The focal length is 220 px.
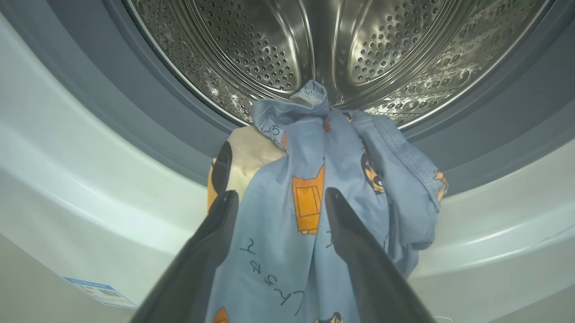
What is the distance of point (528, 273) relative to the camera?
0.176 m

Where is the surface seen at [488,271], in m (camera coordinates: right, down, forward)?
(0.162, 0.093, 0.170)

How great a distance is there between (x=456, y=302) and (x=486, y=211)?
137 mm

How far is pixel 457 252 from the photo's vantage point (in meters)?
0.167

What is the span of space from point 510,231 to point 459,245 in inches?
1.38

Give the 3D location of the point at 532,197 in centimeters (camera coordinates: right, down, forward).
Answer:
(16.1, 2.7, 13.6)

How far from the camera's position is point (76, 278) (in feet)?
0.644

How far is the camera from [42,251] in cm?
16.8

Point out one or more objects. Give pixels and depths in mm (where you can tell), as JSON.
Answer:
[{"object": "blue label", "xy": [101, 292], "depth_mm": 215}, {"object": "grey gasket", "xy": [134, 103]}, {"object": "clothes", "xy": [310, 148]}, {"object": "steel drum", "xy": [314, 40]}]

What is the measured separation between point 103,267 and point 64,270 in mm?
43

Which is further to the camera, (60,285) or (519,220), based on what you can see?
(60,285)

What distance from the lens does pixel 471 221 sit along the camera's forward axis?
0.154 metres

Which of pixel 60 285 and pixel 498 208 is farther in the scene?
pixel 60 285

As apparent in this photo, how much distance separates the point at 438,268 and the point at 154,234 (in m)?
0.223

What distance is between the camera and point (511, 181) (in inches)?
5.25

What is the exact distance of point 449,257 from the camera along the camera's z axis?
16.9 centimetres

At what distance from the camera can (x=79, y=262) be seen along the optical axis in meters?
0.179
